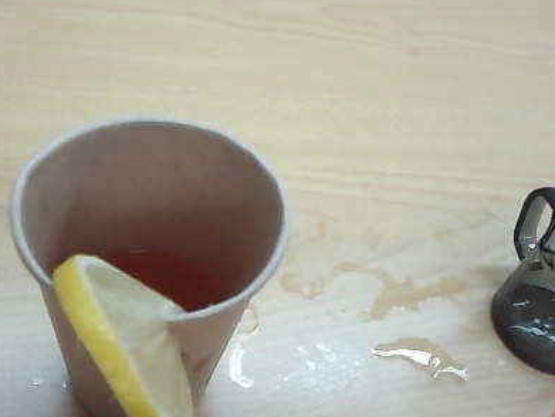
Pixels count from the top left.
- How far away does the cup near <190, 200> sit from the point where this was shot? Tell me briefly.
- Roughly 21.8 cm from the viewpoint.
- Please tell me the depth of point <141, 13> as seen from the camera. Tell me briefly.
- About 39.7 cm from the camera.
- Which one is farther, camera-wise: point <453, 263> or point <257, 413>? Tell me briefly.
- My answer is point <453, 263>.
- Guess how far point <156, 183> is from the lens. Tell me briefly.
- Roughly 21.2 cm from the viewpoint.
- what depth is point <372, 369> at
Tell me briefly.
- 26.5 cm, roughly.
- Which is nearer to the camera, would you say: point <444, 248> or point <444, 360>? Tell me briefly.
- Point <444, 360> is closest.
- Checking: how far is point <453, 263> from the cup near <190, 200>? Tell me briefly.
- About 15.1 cm apart.
